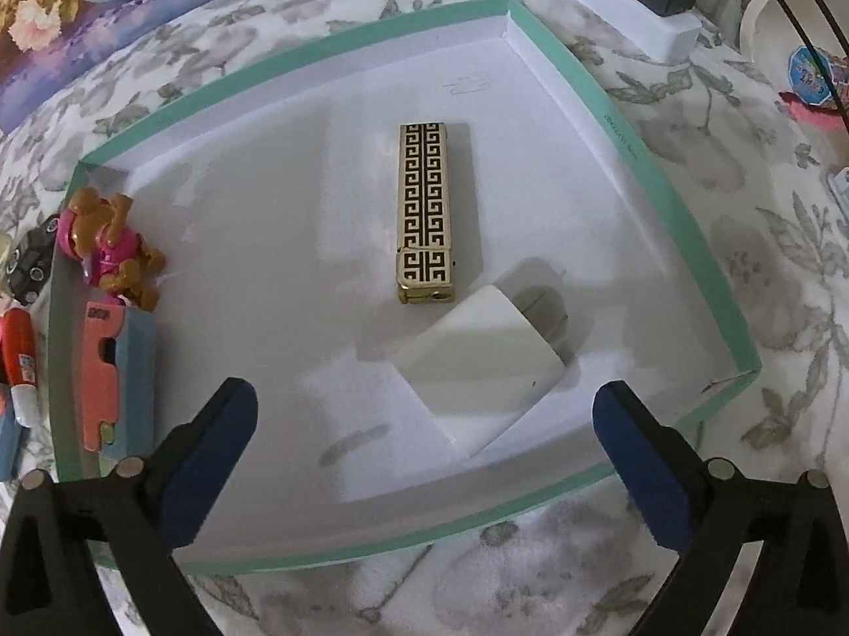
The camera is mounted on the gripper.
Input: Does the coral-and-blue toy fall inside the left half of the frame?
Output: yes
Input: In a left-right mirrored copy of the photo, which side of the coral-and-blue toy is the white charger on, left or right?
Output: left
